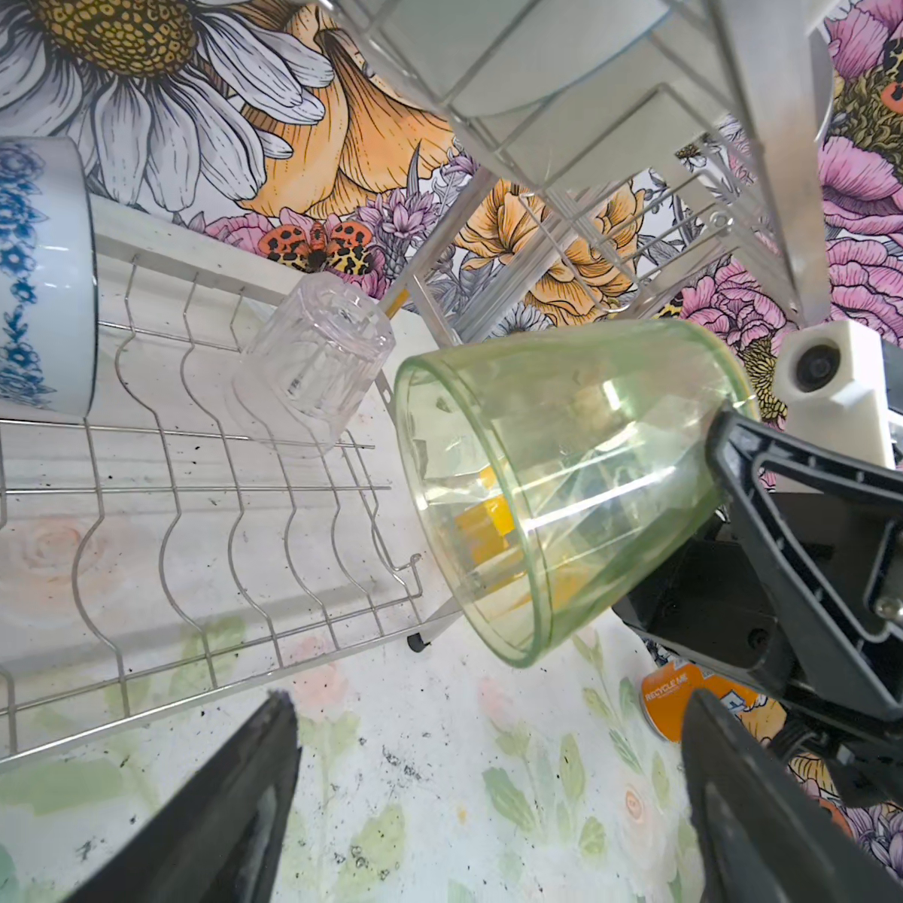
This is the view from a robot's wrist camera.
(1) What depth direction, closer to the camera or farther from it, takes the green tumbler seen at (562, 484) to the blue-and-white bowl seen at (0, 273)?
Solution: farther
(2) Moving the gripper left: does that take it away from the green tumbler seen at (562, 484)?
Solution: yes
(3) Is the gripper currently left of the blue-and-white bowl seen at (0, 273)?
Solution: no
(4) Going by the picture alone, is the green tumbler seen at (562, 484) up or down from the blue-and-white bowl seen at (0, 273)? One word.
Solution: down
